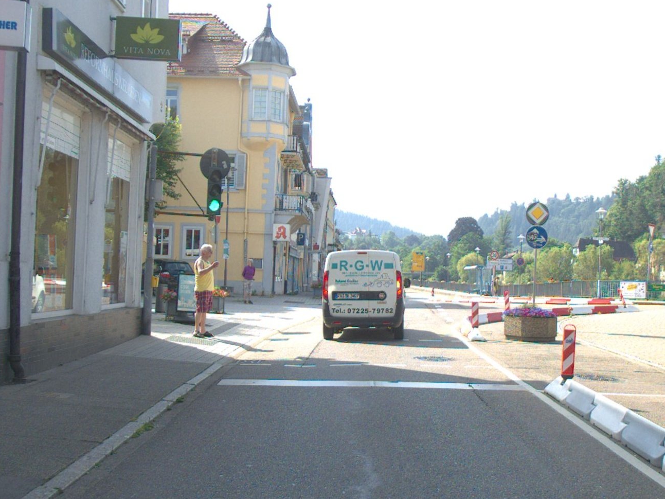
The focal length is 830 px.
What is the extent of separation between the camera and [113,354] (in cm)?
1276

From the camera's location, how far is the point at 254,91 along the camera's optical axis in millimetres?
41551

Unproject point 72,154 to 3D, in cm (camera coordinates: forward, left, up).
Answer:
(1212, 374, 130)

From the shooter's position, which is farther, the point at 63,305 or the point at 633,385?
the point at 63,305

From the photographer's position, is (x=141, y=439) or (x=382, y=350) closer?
(x=141, y=439)

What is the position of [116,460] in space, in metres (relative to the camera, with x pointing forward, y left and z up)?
(6.57, 1.70, -1.58)

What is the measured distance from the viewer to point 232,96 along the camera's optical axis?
42.0 meters

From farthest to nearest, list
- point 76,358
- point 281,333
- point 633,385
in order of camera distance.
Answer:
point 281,333 > point 76,358 > point 633,385

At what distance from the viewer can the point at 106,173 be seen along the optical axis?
13262mm

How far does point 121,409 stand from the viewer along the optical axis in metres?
8.42

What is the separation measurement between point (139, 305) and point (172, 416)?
749cm

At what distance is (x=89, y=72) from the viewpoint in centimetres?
1181

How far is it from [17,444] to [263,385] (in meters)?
4.14

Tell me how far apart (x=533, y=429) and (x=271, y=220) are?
34238 millimetres

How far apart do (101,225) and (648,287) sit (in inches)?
1262

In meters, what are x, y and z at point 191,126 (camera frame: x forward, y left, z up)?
(42.19, 7.08, 5.87)

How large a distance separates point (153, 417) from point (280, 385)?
8.47 ft

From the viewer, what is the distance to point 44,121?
35.5 feet

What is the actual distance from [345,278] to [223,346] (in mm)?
3225

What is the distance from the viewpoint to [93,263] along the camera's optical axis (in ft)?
41.7

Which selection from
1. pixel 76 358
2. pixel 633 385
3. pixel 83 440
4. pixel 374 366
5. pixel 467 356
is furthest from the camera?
pixel 467 356

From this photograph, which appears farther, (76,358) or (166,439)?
(76,358)

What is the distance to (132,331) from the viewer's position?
14899mm
